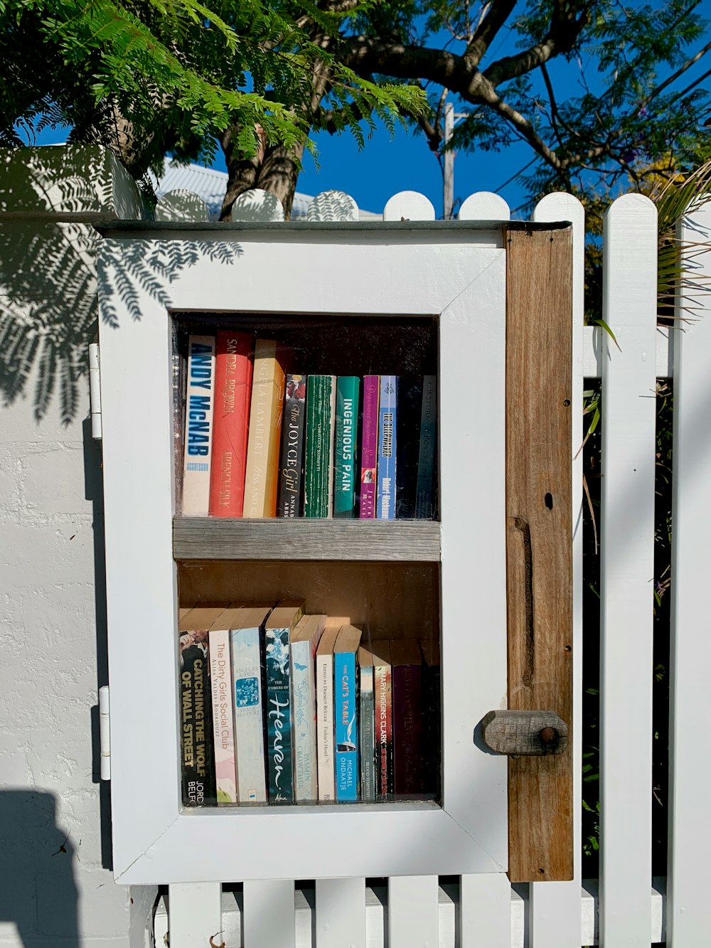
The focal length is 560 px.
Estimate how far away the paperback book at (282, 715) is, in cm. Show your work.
Edges: (285, 603), (274, 803)
True size: about 29.9 cm
Apparent size = sqrt((285 - 274)^2 + (803 - 603)^2) = 200 px
Distance from the camera = focal length * true size / apparent size = 560 * 29.9 / 200 = 83.7 cm
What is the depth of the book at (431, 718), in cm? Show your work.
Edges: (430, 639), (432, 795)
True size: about 22.8 cm
Apparent size = sqrt((432 - 430)^2 + (795 - 639)^2) = 156 px
Distance from the camera = focal length * true size / apparent size = 560 * 22.8 / 156 = 81.8 cm
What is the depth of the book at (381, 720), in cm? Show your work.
Edges: (381, 641), (385, 799)
True size: about 24.1 cm
Apparent size = sqrt((385 - 381)^2 + (799 - 641)^2) = 158 px
Distance from the camera = focal length * true size / apparent size = 560 * 24.1 / 158 = 85.4 cm
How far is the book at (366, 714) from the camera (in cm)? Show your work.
Edges: (366, 648), (367, 801)
True size: about 23.3 cm
Apparent size = sqrt((367 - 366)^2 + (801 - 648)^2) = 153 px
Distance from the camera = focal length * true size / apparent size = 560 * 23.3 / 153 = 85.3 cm
